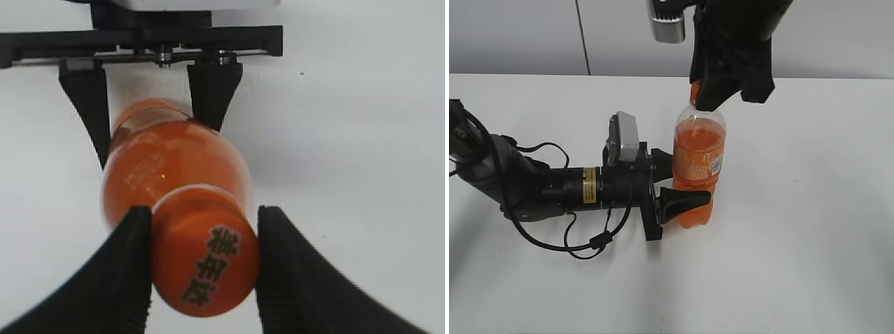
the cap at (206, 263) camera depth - 10.6 centimetres
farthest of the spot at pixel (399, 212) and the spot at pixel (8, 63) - The spot at pixel (399, 212)
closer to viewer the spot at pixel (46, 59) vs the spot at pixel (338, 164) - The spot at pixel (46, 59)
